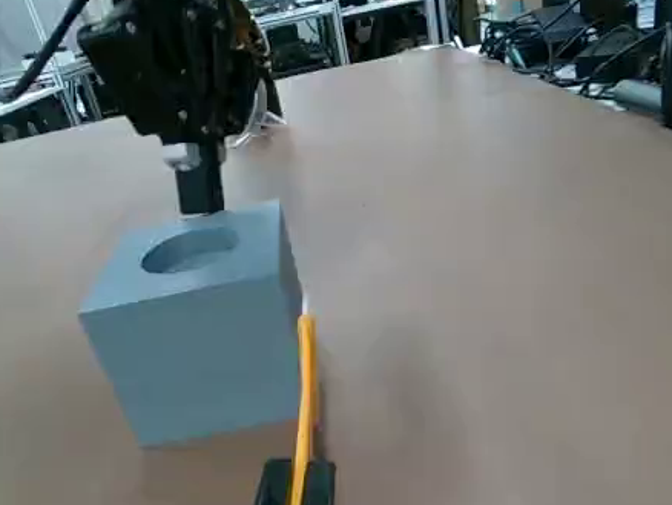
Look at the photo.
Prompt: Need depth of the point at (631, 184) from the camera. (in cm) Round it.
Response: Somewhere near 46 centimetres.

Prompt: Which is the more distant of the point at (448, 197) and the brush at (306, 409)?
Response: The point at (448, 197) is farther.

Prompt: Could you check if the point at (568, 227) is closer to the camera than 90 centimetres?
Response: yes

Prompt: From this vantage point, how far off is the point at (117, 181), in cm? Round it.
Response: Somewhere near 81 centimetres.

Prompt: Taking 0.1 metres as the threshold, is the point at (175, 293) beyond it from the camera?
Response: yes

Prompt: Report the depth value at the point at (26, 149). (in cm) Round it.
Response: 122 centimetres.

